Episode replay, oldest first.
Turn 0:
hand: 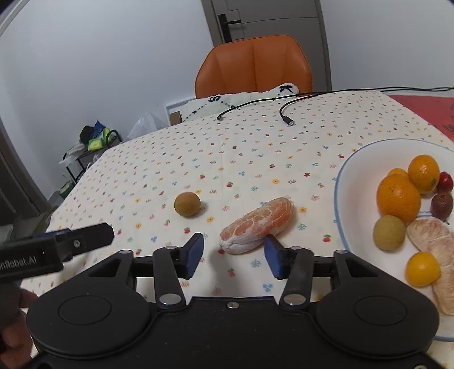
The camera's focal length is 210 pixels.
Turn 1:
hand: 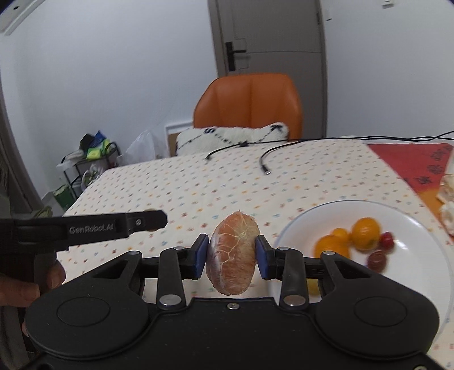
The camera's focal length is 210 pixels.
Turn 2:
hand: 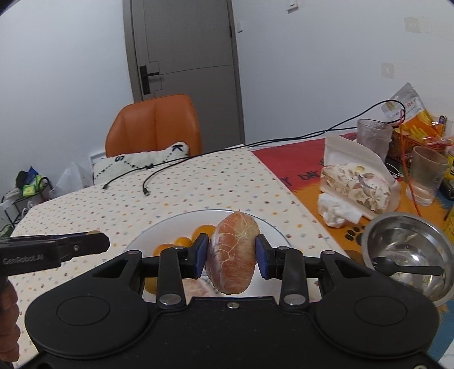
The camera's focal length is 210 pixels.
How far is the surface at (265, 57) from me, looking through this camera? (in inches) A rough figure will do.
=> around 46 inches
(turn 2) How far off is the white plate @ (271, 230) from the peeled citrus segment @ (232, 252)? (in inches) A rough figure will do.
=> around 6 inches
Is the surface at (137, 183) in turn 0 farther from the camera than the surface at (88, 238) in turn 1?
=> yes
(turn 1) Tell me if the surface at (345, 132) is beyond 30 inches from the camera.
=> yes
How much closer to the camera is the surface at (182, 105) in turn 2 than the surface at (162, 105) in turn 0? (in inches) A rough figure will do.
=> 29 inches
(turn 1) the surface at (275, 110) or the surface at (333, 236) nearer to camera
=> the surface at (333, 236)
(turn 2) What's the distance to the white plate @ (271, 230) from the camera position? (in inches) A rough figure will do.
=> around 10 inches
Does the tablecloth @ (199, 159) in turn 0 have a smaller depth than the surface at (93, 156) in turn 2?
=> yes
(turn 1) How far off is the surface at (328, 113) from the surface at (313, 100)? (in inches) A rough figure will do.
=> around 7 inches
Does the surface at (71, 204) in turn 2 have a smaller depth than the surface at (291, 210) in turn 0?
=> no
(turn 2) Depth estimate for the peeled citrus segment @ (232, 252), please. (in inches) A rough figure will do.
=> around 5 inches
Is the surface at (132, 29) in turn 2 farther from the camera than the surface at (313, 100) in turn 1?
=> no
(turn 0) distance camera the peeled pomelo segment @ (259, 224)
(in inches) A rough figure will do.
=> around 6 inches
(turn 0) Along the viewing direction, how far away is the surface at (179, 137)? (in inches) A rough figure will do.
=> around 16 inches
